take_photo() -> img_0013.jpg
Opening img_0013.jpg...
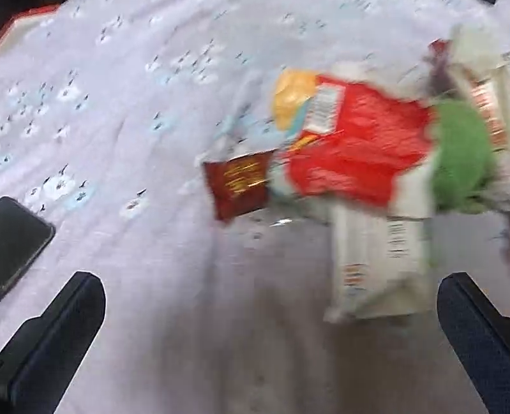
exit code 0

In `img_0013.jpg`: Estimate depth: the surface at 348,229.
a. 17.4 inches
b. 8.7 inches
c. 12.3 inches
b
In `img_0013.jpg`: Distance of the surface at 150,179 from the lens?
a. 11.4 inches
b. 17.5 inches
a
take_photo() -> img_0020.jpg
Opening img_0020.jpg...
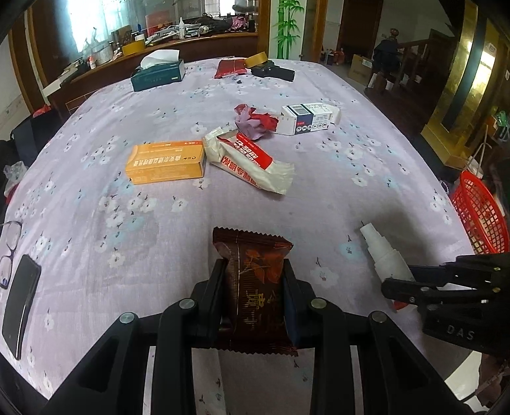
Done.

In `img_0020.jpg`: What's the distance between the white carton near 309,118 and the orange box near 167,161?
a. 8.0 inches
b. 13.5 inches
a
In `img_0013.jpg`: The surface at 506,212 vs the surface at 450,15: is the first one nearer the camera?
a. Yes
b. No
a
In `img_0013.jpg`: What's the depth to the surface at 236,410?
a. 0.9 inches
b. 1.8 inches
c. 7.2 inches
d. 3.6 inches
c
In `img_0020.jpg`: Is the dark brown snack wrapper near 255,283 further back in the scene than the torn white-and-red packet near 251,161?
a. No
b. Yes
a
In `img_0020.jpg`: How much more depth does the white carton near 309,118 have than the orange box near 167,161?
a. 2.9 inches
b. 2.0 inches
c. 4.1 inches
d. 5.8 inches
b
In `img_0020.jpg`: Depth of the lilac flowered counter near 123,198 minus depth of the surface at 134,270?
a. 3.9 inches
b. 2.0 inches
b
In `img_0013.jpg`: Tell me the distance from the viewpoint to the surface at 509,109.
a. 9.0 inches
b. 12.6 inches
a
